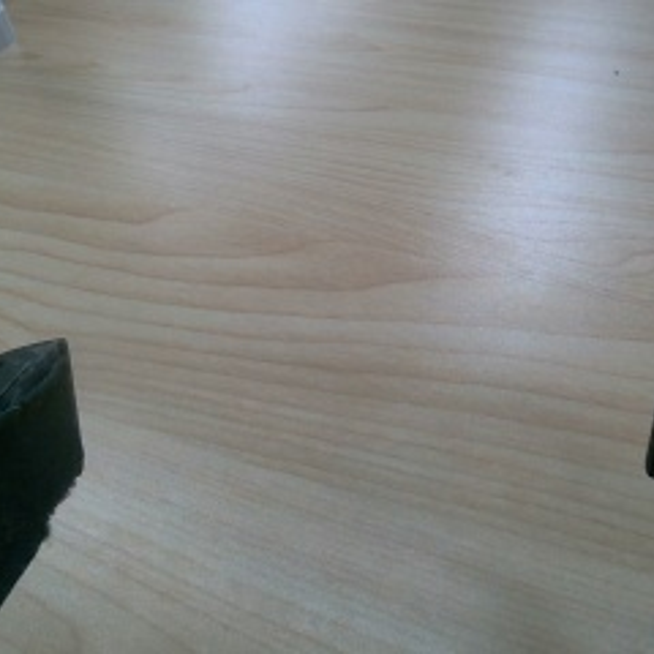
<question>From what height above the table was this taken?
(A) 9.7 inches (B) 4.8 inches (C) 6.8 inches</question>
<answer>B</answer>
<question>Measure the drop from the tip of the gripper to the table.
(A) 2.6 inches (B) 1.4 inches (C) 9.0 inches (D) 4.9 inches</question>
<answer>B</answer>
